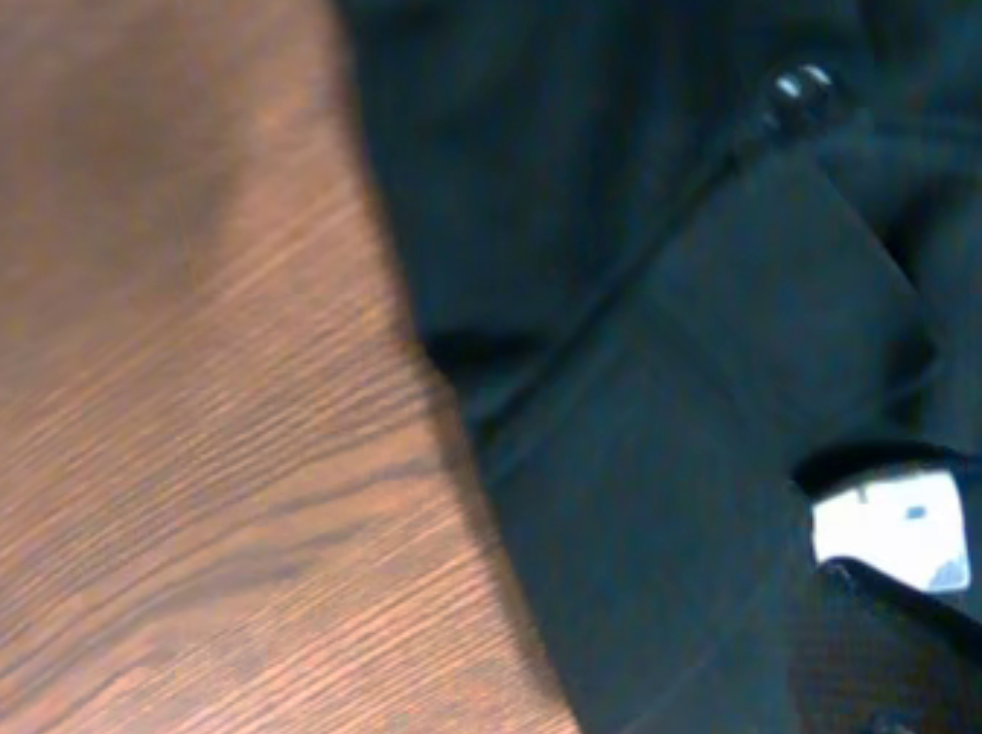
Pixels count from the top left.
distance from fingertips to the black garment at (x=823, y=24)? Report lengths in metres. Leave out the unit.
0.163
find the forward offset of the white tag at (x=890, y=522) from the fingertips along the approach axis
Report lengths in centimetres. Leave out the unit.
9.1
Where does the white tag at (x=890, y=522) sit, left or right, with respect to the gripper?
right
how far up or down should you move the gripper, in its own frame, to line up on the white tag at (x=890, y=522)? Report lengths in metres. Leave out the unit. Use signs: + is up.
-0.067
